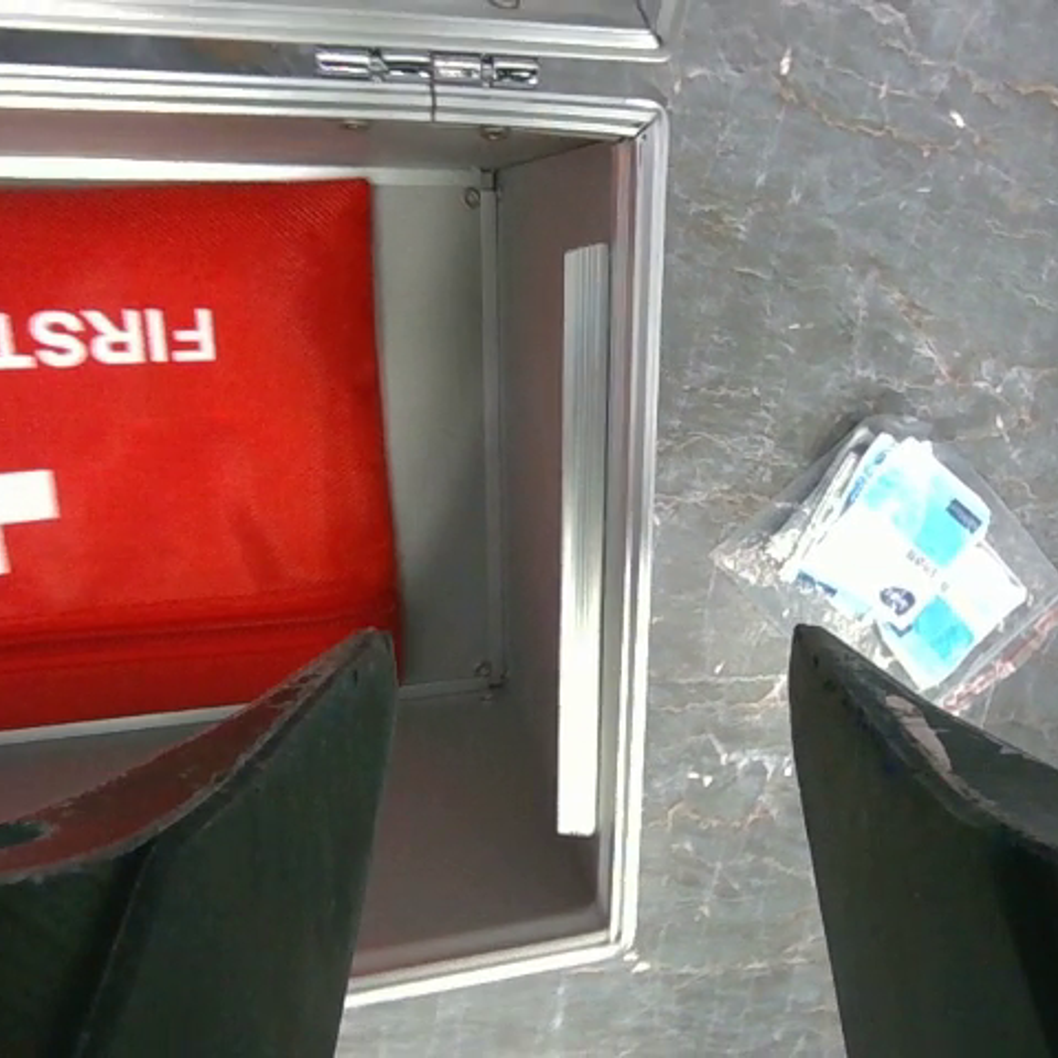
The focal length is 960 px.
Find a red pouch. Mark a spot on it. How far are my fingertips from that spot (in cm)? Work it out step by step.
Where the fingertips would meet: at (588, 651), depth ≈ 14.9 cm
Red pouch: at (25, 501), depth ≈ 22.3 cm
Forward = object depth − fingertip depth = 22.3 − 14.9 = 7.4 cm
Right of the fingertips ≈ -13.4 cm
Down from the fingertips ≈ -2.6 cm
Total distance = √(forward² + right² + down²) = √(7.4² + (-13.4)² + (-2.6)²) = 15.5 cm
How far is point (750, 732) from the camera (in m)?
0.33
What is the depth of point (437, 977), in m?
0.18
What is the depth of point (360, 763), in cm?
12.5
